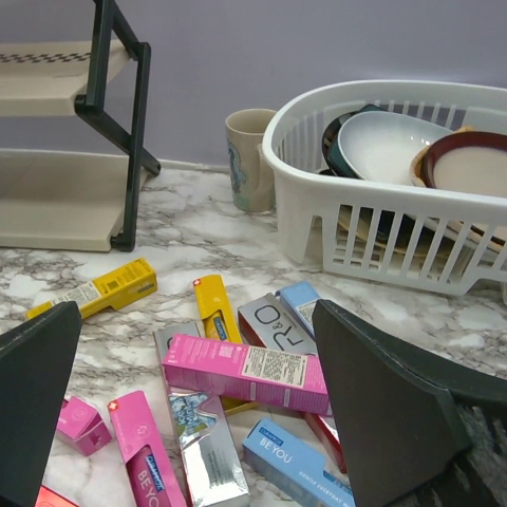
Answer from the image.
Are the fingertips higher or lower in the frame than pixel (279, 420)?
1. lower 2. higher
2. higher
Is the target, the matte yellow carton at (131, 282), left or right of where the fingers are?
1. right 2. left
2. left
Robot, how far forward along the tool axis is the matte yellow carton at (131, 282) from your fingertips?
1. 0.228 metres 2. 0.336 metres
1. 0.228 metres
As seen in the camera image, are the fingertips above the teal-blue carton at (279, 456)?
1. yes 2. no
1. yes
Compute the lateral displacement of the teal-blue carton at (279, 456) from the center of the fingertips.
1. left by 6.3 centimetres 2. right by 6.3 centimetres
2. right by 6.3 centimetres
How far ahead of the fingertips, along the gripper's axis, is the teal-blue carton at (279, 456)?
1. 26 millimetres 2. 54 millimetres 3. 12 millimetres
3. 12 millimetres
